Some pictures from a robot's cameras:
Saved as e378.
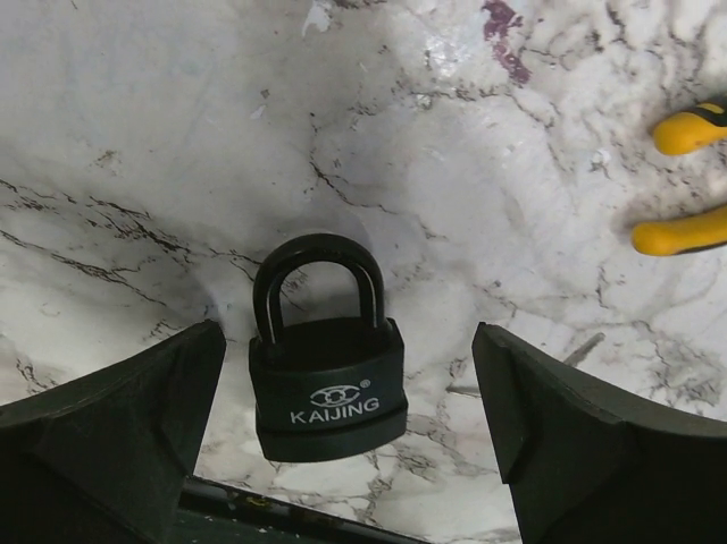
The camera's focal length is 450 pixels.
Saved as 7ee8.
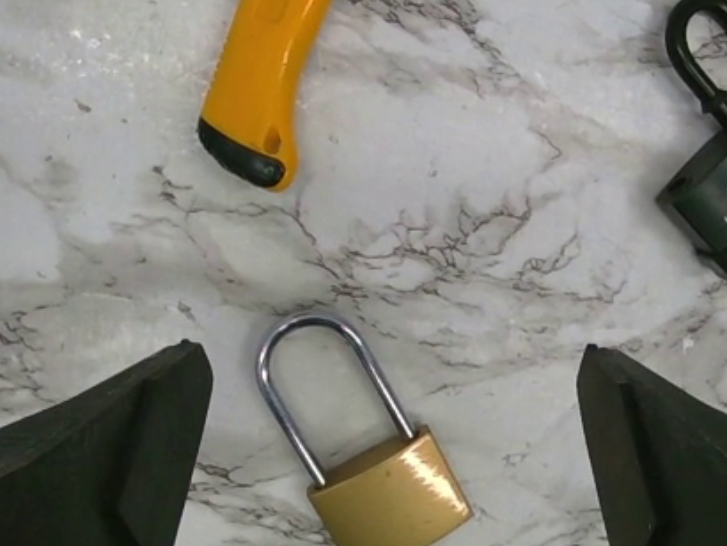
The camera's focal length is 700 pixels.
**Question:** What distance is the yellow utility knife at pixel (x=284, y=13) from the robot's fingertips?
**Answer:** 146 mm

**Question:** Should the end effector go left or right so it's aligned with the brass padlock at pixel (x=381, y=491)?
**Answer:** left

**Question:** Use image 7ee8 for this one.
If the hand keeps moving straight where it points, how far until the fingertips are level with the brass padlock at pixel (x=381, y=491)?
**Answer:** 33 mm

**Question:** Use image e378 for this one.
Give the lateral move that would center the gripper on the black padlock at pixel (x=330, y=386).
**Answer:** 5 mm left

